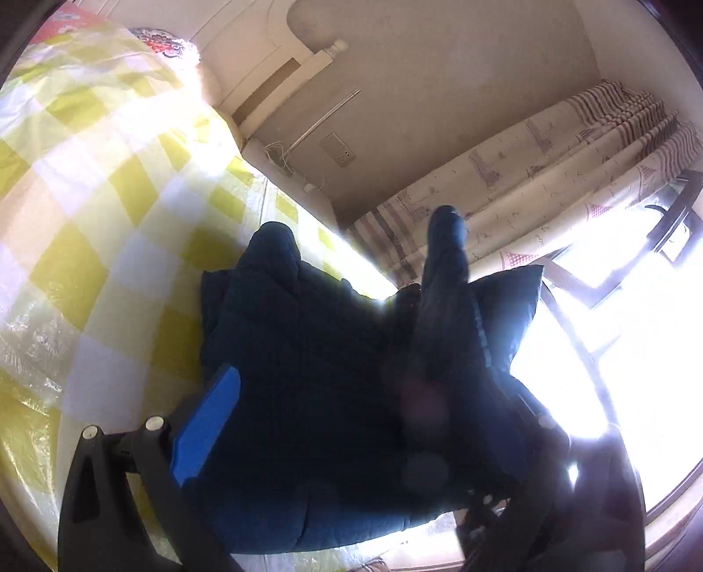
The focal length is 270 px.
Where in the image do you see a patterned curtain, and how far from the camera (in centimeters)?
<549, 167>, 78.7 cm
